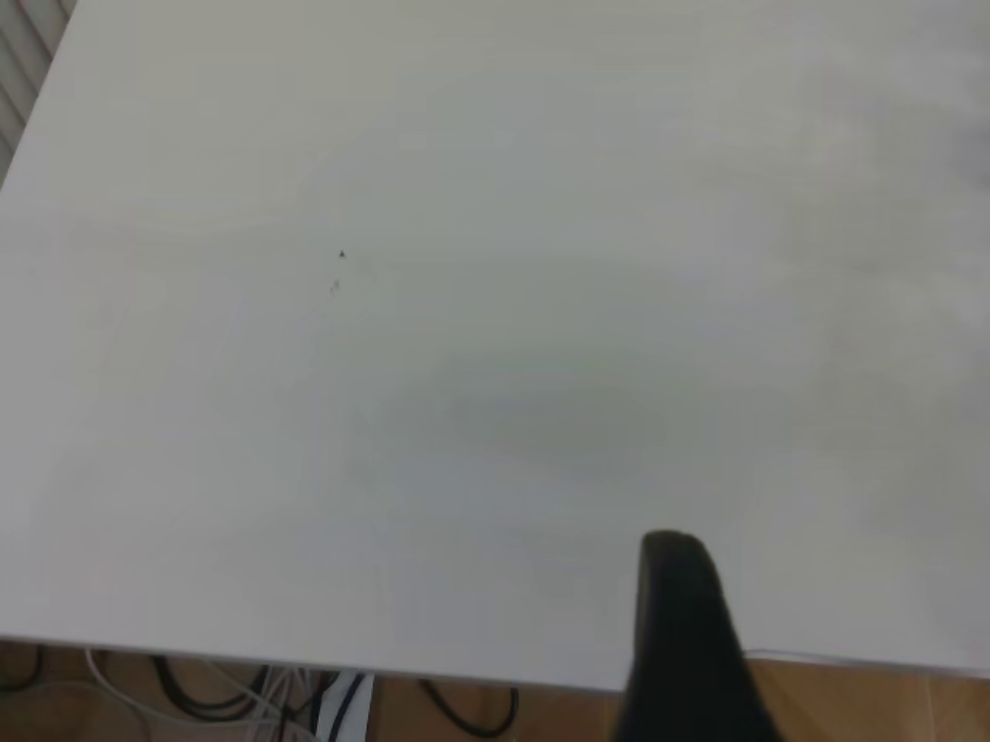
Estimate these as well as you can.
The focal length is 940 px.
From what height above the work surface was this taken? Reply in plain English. The lens's height over the work surface is 19 inches.
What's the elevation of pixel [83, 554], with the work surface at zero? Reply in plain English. Relative to the work surface, the height of pixel [83, 554] is 0 inches.
